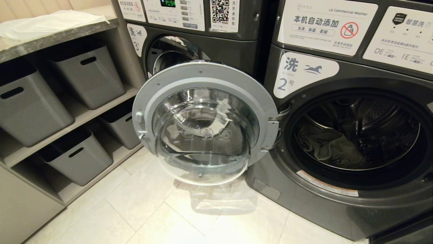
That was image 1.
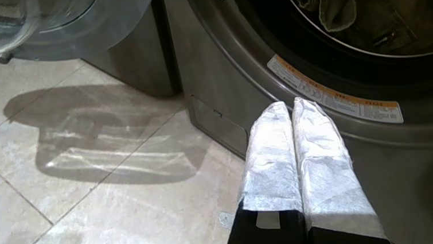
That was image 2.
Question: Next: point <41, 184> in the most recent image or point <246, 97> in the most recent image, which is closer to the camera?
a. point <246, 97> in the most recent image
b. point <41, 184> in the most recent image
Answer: a

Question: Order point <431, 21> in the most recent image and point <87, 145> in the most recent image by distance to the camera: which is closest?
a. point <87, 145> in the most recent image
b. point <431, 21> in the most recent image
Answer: b

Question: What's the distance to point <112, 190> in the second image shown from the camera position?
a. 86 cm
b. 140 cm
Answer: a

